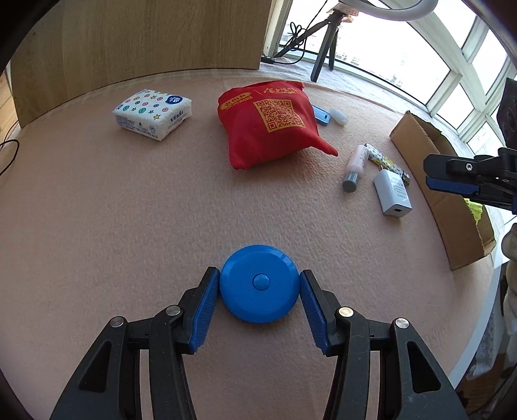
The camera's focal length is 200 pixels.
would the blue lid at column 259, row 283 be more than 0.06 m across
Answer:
No
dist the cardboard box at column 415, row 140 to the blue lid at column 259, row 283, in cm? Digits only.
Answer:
31.2
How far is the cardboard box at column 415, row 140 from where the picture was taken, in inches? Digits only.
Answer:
8.7
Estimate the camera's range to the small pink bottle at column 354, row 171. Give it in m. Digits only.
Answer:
0.180
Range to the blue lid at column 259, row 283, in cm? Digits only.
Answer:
11.1
